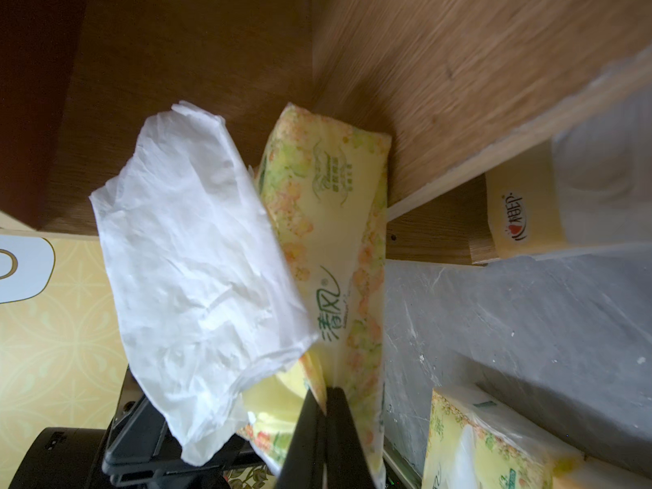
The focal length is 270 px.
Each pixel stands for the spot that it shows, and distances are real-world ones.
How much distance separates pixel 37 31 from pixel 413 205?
185mm

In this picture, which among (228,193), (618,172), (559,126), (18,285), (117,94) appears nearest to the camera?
(559,126)

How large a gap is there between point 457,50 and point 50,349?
65.7 cm

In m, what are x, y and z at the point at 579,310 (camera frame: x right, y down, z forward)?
(0.173, 0.042, 0.191)

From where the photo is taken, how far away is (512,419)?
203mm

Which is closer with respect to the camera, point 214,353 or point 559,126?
point 559,126

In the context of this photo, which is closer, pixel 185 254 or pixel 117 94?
pixel 185 254

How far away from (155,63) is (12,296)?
20.06 inches

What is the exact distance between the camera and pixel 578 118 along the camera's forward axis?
64 millimetres

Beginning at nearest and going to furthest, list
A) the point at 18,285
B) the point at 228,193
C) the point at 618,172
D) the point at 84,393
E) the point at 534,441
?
the point at 228,193, the point at 618,172, the point at 534,441, the point at 18,285, the point at 84,393

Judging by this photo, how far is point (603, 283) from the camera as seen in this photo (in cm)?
18.2

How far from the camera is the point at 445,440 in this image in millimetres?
222

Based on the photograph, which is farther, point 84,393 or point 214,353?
point 84,393

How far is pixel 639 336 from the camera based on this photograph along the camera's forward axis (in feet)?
0.543

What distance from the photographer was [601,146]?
0.122 metres

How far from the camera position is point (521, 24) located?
7.1cm

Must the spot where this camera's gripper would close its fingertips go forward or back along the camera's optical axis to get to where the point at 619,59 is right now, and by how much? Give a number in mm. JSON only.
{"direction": "back", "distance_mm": 42}

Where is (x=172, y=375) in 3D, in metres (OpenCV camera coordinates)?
(-0.060, 0.048, 0.106)

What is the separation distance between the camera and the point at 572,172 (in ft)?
0.436

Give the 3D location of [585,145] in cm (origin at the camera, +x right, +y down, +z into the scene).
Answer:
(11.8, -4.2, 12.8)

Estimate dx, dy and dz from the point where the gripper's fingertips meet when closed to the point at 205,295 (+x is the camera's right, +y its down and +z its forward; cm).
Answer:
(-4.1, -3.4, 0.1)

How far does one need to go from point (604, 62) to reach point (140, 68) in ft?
0.680

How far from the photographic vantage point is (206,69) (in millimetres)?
179

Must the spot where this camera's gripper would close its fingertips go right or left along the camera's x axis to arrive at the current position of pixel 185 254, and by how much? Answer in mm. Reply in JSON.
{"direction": "left", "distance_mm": 49}

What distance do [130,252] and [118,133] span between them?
8.8 cm

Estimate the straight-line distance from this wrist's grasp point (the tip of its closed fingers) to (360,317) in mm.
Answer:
30

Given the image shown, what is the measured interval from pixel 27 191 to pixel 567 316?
0.319 metres
